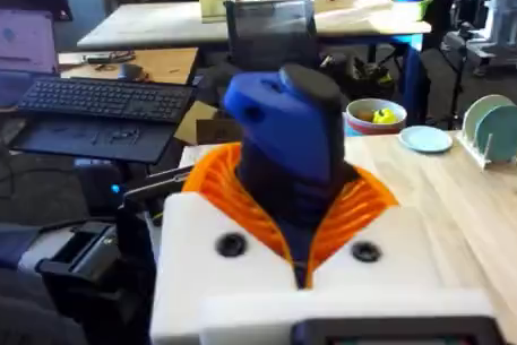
The real-world length of the keyboard at x=110, y=98 comes to approximately 17.2 inches.
As far as I can tell, the keyboard at x=110, y=98 is 41.6 inches from the camera.
Looking at the pale-blue plate at x=425, y=139 and the wooden table at x=493, y=222, what sits nearer the lens is the wooden table.
Looking through the camera, the dish rack at x=493, y=130 is about 32.1 inches away.
